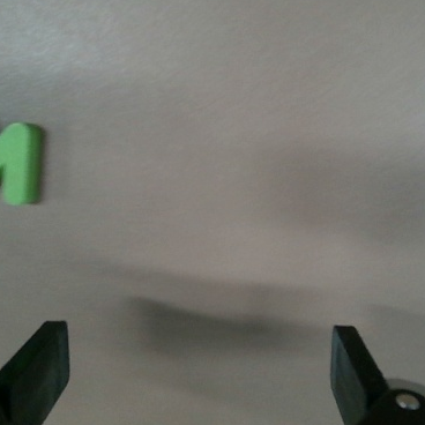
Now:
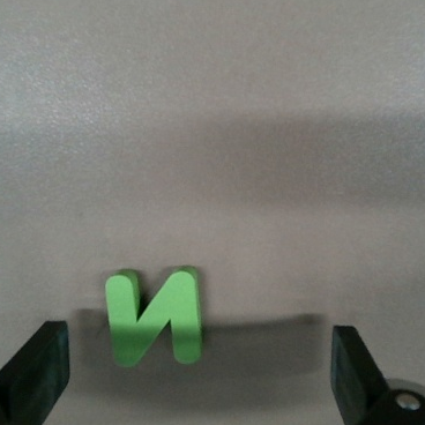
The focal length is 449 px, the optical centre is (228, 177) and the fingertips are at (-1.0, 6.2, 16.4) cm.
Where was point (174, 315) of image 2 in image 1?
[7, 159]
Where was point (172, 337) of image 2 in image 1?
[2, 178]
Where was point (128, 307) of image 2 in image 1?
out of view
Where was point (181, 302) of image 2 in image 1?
[14, 148]
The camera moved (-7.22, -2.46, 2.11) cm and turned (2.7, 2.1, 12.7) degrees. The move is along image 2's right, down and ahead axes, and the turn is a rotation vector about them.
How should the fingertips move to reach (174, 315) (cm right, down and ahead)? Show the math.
Match in image 1: (7, 159)
Lens distortion: small
Corrected for the turn = (7, 159) rotated by (-2.7, -2.1, -12.7) degrees = (-10, 232)
Parallax in x = -10 - 174 = -184 px
Pixels from centre = -10 - 228 = -238 px
Depth = (focal length · move right - pixels from centre · move ahead) / parallax = (449 · (-7.22) - (-238) · 2.11) / (-184) = (-3241.78 - (-502.18)) / (-184) = -2739.6 / (-184) = 14.9 cm
Right of the camera = (x - centre x) · depth / focal length = (174 - 228) · 14.9 / 449 = -1.8 cm
Down from the camera = (y - centre y) · depth / focal length = (315 - 177) · 14.9 / 449 = 4.6 cm
Offset = (right, down, depth) - fingertips = (-1.8, 4.6, 14.9) - (-1.0, 6.2, 16.4) = (-0.8, -1.6, -1.5) cm
Between the fingers? maybe
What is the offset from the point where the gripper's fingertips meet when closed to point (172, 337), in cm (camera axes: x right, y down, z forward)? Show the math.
Match in image 1: (2, 178)
Lens distortion: small
Corrected for the turn = (2, 178) rotated by (-2.7, -2.1, -12.7) degrees = (-12, 252)
Parallax in x = -12 - 172 = -184 px
Pixels from centre = -12 - 228 = -240 px
Depth = (focal length · move right - pixels from centre · move ahead) / parallax = (449 · (-7.22) - (-240) · 2.11) / (-184) = (-3241.78 - (-506.4)) / (-184) = -2735.38 / (-184) = 14.9 cm
Right of the camera = (x - centre x) · depth / focal length = (172 - 228) · 14.9 / 449 = -1.9 cm
Down from the camera = (y - centre y) · depth / focal length = (337 - 177) · 14.9 / 449 = 5.3 cm
Offset = (right, down, depth) - fingertips = (-1.9, 5.3, 14.9) - (-1.0, 6.2, 16.4) = (-0.9, -0.9, -1.5) cm
Between the fingers? maybe
